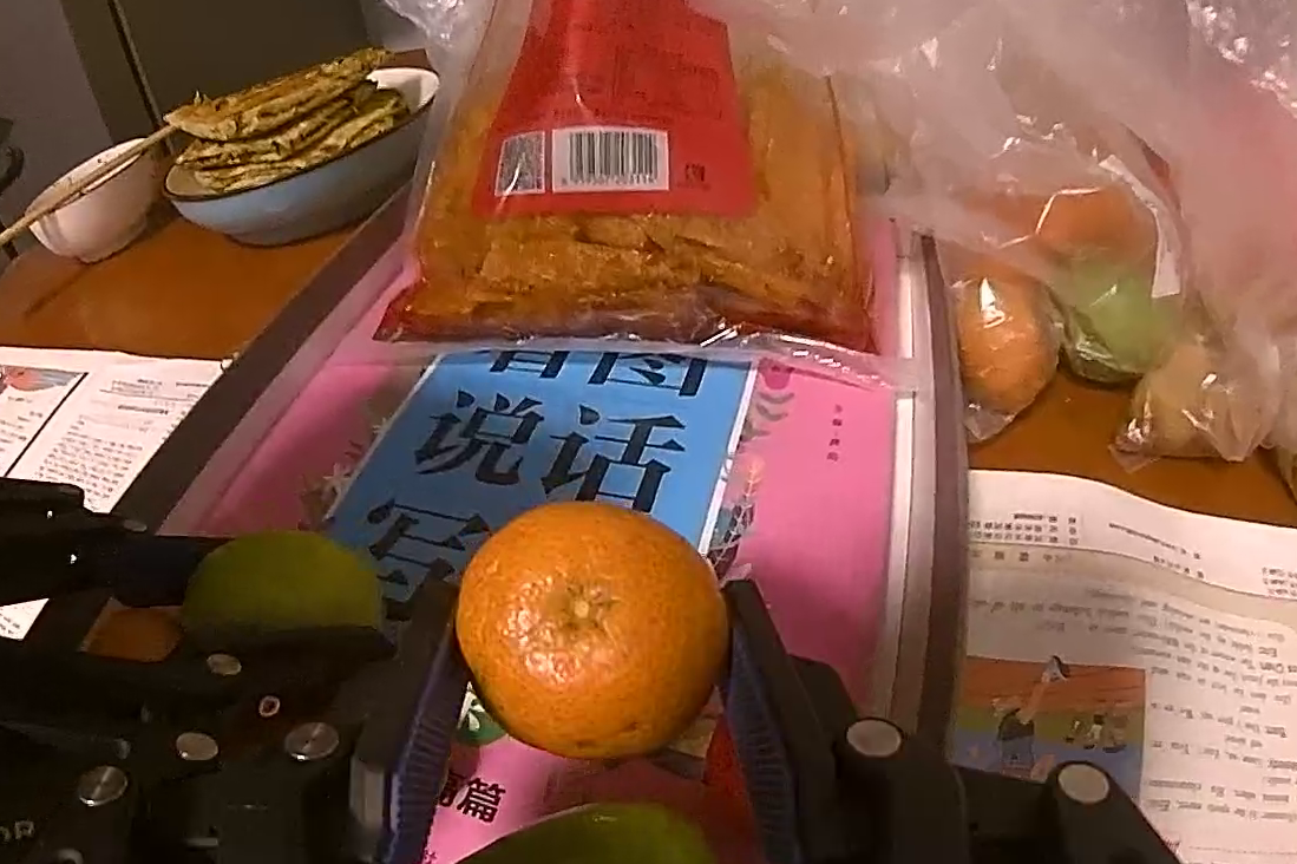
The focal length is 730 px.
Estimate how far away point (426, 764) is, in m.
0.084
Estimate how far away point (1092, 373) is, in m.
0.210
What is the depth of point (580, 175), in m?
0.223
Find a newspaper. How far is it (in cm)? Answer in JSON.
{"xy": [10, 412], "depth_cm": 30.9}
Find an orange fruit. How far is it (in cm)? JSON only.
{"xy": [593, 620], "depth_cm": 9.5}
